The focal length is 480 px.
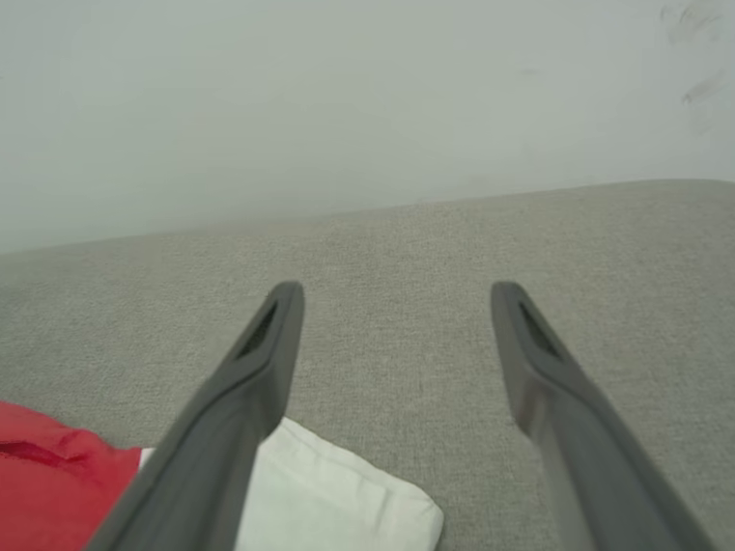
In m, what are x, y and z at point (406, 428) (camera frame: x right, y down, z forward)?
(0.020, 0.081, 0.249)

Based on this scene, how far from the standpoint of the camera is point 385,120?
23.03 inches

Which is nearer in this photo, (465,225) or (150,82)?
(465,225)

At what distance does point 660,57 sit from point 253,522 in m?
0.608

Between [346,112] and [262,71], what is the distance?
0.109m

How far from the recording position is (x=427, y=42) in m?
0.529

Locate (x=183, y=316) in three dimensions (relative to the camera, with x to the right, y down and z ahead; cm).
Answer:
(-13.8, 3.0, 36.0)

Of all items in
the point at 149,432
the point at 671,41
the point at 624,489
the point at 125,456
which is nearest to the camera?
the point at 624,489

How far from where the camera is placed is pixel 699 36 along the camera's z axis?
0.496 metres

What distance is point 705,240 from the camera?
13.41 inches

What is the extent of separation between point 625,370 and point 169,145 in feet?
1.944

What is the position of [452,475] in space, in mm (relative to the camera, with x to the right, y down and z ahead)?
(41, 96, 227)

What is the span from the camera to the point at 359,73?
0.554m

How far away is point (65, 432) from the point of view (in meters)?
0.277

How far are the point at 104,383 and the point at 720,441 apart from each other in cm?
35.7

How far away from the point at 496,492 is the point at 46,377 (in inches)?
11.97

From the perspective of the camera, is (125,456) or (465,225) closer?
(125,456)

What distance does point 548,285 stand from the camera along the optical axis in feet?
1.054

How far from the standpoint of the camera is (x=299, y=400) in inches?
10.83

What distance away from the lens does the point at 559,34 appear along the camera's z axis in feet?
1.675

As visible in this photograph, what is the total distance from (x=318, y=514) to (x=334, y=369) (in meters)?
0.089

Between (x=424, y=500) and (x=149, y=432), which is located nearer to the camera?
(x=424, y=500)

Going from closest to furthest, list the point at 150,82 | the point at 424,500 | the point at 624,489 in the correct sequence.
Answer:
the point at 624,489 < the point at 424,500 < the point at 150,82
